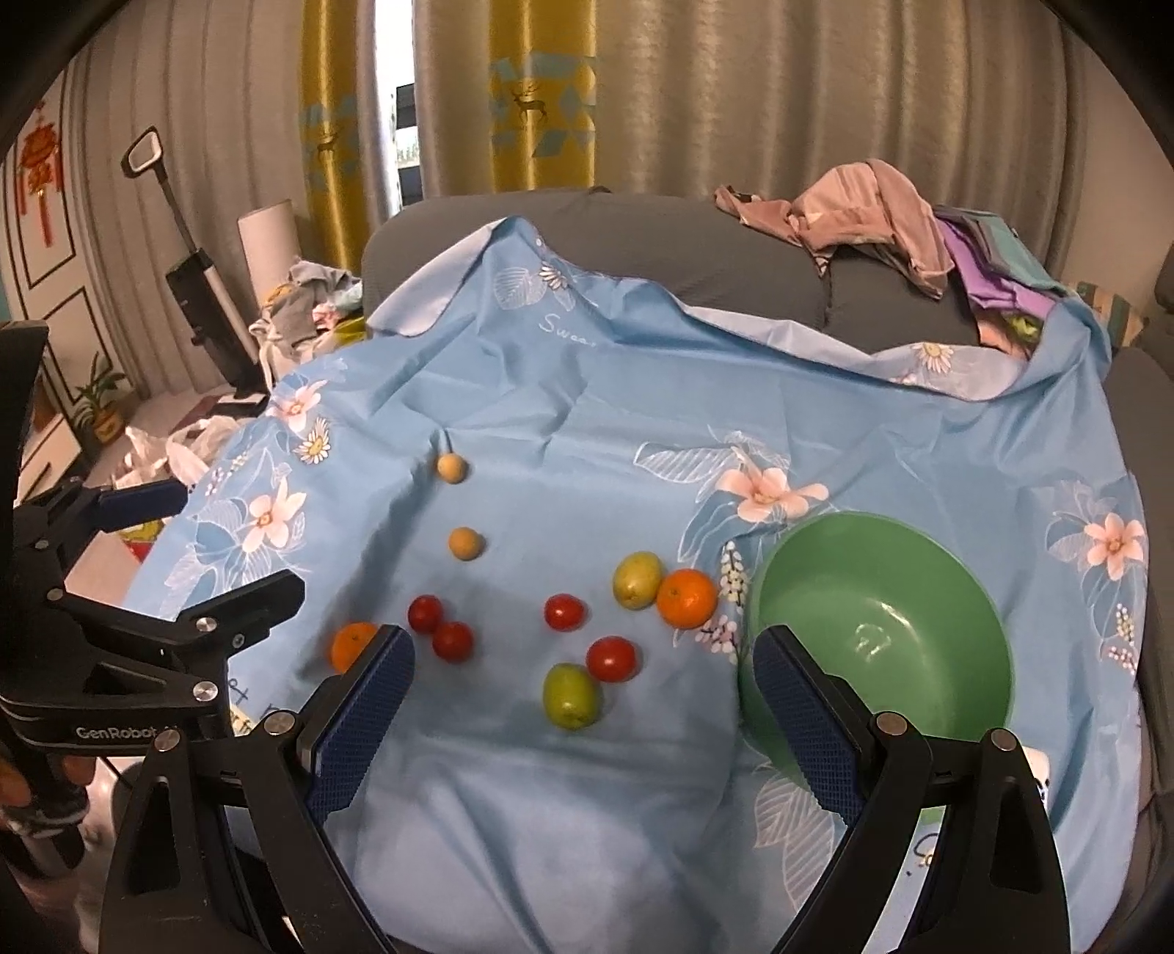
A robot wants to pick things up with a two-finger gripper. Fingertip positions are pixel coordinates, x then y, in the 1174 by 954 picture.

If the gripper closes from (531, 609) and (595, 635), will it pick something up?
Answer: Yes

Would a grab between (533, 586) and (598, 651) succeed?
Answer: No

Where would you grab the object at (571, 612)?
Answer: [[530, 619], [599, 616]]

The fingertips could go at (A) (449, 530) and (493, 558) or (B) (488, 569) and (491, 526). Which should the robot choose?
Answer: A

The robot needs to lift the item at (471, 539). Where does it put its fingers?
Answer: [[447, 569], [482, 528]]

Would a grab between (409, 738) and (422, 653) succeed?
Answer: No

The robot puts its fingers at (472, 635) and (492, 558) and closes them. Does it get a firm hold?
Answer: No

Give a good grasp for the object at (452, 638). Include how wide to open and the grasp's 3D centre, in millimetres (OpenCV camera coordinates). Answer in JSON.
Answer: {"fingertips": [[423, 660], [487, 631]], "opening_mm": 51, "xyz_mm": [-90, 99, 295]}

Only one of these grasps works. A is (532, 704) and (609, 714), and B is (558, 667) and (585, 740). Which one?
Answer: A

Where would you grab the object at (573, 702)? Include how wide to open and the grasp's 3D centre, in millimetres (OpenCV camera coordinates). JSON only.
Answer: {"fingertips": [[526, 700], [615, 696]], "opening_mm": 56, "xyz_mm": [-9, 122, 264]}

